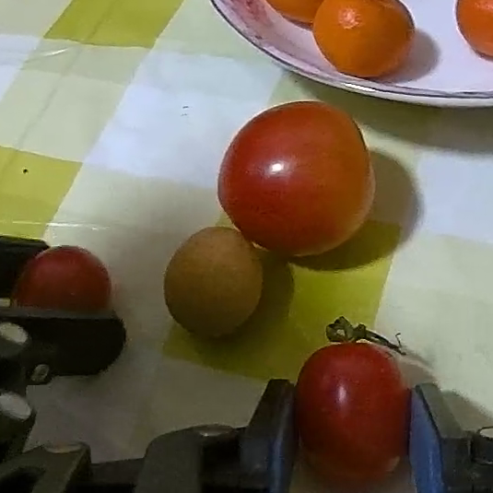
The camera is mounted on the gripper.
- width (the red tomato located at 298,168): 42 millimetres
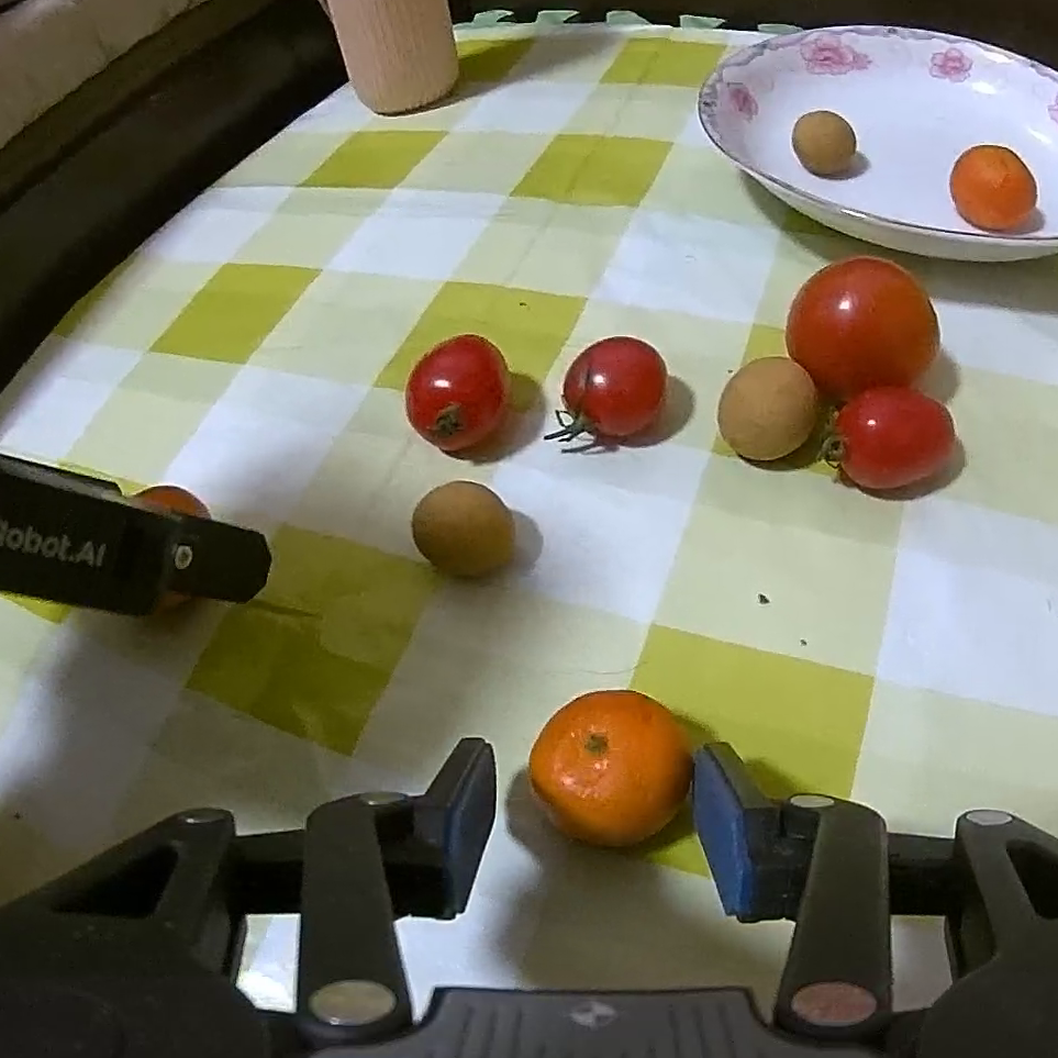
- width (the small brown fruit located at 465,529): 27 millimetres
